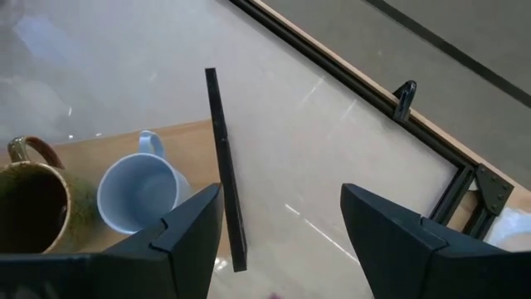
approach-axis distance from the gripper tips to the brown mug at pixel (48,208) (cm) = 20.4
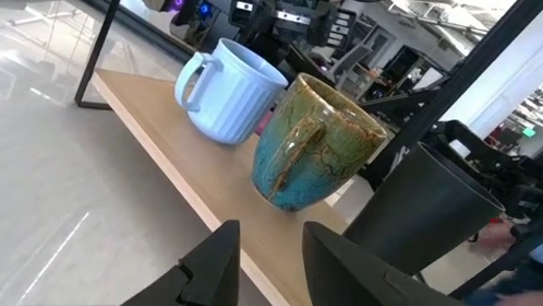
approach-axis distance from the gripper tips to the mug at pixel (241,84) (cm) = 25.5
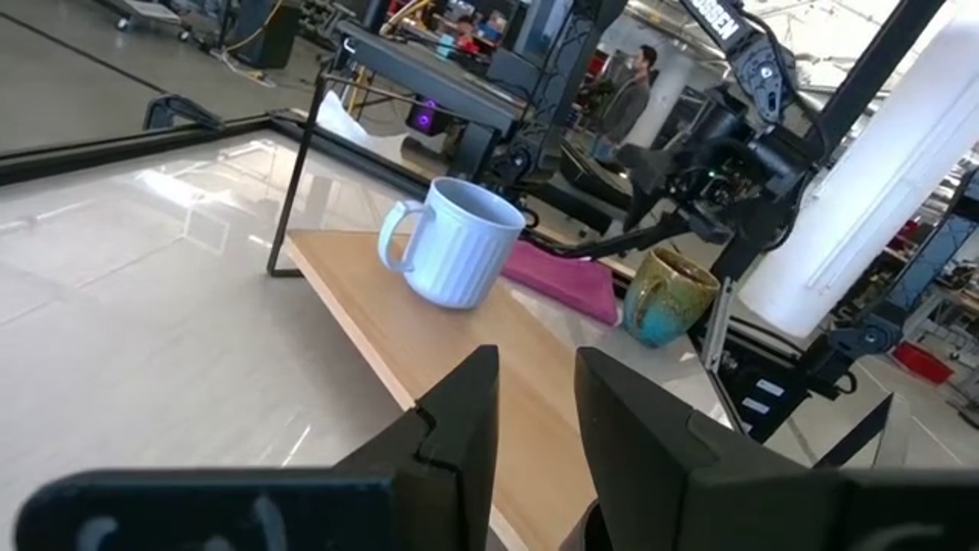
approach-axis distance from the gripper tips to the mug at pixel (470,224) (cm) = 27.5
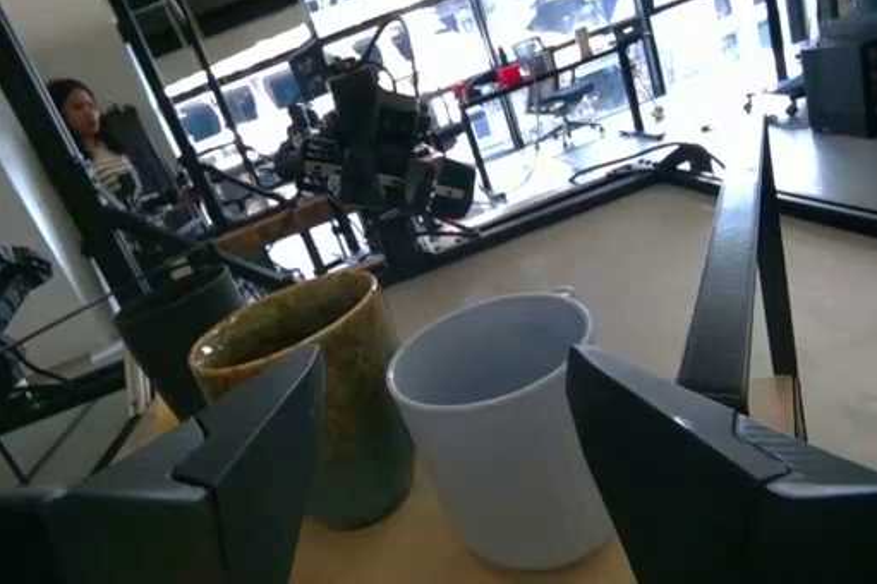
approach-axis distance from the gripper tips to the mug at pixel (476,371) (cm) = 14.5
